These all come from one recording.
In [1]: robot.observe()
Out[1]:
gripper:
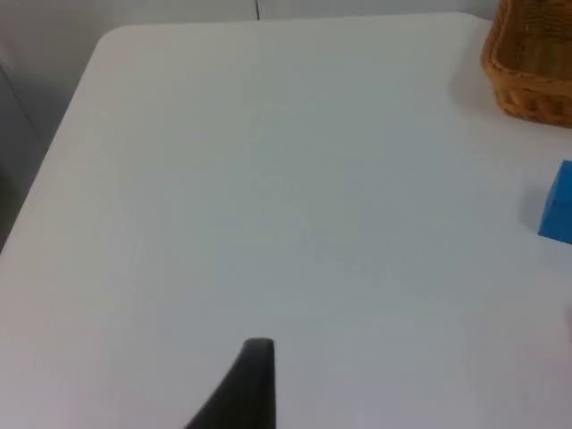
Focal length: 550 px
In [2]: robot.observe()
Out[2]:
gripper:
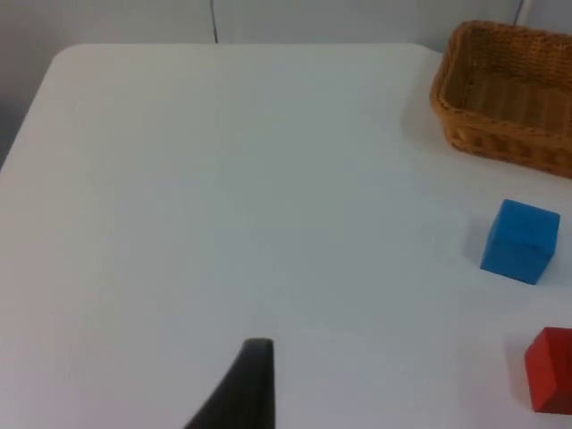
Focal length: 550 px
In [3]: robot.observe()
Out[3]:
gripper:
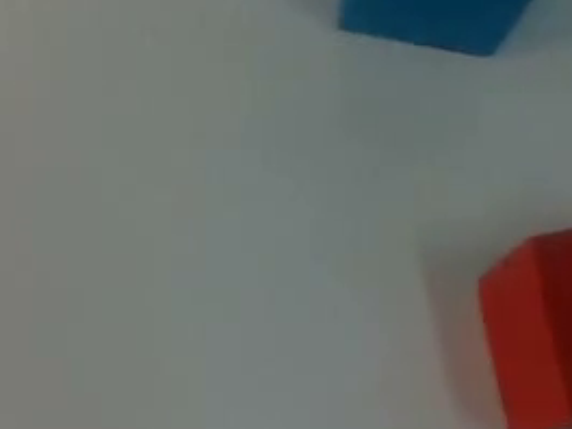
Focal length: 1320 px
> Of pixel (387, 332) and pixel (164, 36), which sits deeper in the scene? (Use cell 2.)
Pixel (164, 36).
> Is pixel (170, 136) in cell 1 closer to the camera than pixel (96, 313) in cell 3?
Nope.
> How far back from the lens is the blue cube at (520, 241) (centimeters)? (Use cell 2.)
About 46.5 cm.
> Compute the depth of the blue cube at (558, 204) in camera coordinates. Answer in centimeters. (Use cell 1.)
About 44.7 cm.
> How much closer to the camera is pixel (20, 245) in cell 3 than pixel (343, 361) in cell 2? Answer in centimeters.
8.1 cm.
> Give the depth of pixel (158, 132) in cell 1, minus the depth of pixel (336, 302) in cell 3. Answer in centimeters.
22.8 cm.
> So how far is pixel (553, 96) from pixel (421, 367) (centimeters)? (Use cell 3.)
About 9.7 cm.
